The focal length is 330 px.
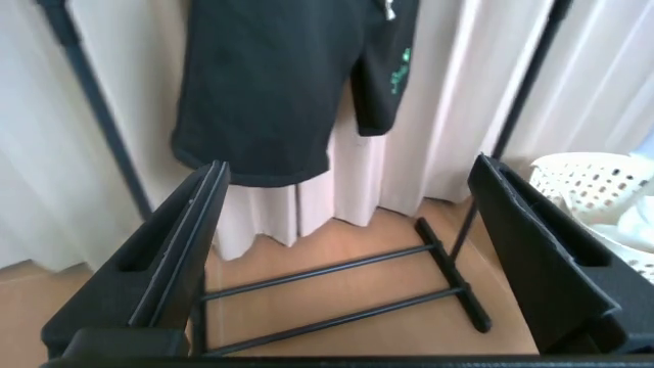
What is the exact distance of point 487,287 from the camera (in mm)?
1014

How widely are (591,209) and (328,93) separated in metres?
1.11

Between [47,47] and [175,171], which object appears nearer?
[47,47]

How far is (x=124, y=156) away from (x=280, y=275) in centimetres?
63.7

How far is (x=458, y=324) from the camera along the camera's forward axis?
92.8 centimetres

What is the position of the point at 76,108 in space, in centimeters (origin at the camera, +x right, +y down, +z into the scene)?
(-51.3, -15.1, 69.2)

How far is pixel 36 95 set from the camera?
0.65 metres

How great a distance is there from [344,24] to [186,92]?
0.648 feet

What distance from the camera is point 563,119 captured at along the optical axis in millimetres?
1117

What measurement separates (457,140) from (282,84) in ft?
2.93

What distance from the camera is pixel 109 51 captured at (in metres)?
0.63

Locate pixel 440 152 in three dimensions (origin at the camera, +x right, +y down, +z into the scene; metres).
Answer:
(0.400, -0.100, 1.143)

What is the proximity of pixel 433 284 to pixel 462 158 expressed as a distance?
0.43m

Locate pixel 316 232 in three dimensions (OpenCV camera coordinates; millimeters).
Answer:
(-25, 174, 1164)

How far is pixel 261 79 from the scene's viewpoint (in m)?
0.33

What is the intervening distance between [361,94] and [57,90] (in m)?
0.60

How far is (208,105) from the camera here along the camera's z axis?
34.5 centimetres

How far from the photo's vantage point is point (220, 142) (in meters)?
0.37

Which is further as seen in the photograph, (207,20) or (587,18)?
(587,18)

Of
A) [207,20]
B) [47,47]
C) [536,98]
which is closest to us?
[207,20]

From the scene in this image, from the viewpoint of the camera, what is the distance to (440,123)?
1019mm

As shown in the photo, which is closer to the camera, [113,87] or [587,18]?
[113,87]

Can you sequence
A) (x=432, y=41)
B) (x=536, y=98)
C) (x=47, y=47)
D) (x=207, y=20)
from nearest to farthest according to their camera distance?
1. (x=207, y=20)
2. (x=47, y=47)
3. (x=432, y=41)
4. (x=536, y=98)
